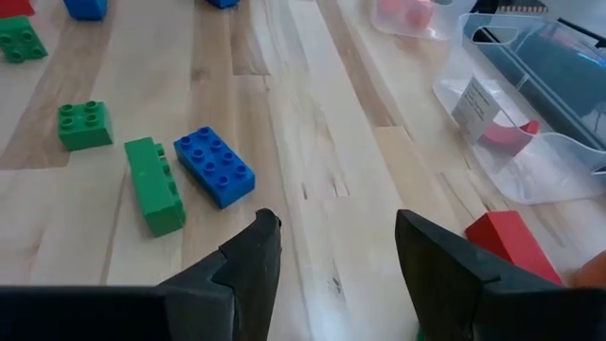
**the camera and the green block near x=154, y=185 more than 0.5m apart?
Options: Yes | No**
No

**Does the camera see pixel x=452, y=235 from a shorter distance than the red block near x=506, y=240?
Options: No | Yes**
Yes

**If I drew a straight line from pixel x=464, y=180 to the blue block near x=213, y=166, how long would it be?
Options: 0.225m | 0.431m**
0.225m

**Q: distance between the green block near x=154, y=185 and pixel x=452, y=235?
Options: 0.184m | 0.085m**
0.184m

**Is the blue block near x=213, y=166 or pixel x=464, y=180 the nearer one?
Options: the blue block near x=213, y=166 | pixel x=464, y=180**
the blue block near x=213, y=166

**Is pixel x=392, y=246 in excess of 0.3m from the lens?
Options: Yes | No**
No

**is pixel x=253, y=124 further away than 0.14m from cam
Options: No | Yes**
Yes

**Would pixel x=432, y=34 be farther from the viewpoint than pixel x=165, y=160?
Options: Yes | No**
Yes

